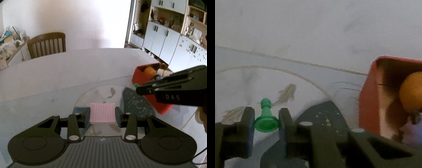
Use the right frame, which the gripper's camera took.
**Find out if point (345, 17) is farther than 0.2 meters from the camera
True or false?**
True

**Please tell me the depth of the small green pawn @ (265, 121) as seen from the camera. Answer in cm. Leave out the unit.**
13.3

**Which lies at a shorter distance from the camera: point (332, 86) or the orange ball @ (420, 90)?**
orange ball @ (420, 90)

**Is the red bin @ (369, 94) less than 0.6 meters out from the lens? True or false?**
True

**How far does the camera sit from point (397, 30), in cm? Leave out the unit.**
41.0

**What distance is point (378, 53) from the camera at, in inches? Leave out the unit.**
14.5

